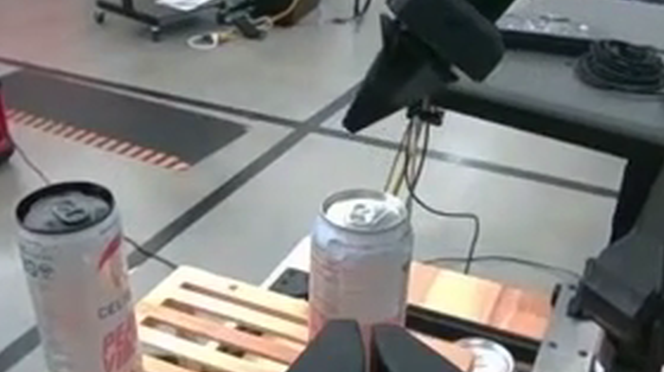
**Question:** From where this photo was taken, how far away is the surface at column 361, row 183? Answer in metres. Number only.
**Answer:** 2.98

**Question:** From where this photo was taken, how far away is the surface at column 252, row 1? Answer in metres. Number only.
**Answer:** 4.73

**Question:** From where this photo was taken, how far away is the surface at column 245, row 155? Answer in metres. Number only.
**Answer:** 3.16

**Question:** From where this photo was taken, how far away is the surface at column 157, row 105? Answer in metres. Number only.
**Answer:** 3.59

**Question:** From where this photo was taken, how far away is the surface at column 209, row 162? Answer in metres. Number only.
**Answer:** 3.10

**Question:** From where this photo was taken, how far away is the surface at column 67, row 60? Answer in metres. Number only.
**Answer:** 4.10

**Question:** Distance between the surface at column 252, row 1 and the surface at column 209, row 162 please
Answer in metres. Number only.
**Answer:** 1.92

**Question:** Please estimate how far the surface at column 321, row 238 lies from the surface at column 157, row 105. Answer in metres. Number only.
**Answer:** 3.23

